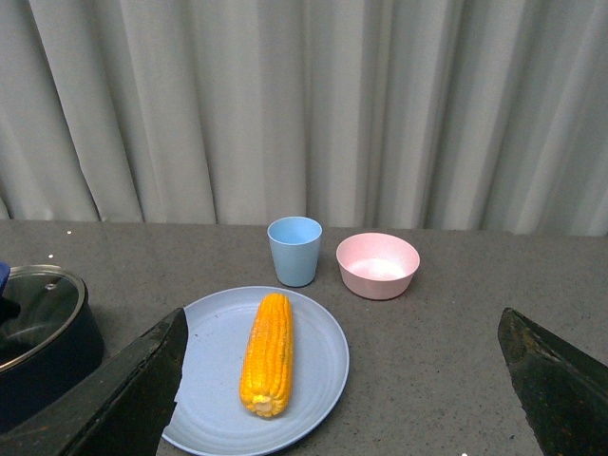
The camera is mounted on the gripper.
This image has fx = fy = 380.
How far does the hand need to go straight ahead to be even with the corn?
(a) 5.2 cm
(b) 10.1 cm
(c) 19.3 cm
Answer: (c)
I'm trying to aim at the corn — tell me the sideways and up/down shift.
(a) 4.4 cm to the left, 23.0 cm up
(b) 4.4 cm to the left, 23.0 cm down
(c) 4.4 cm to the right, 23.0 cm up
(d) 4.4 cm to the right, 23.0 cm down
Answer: (b)
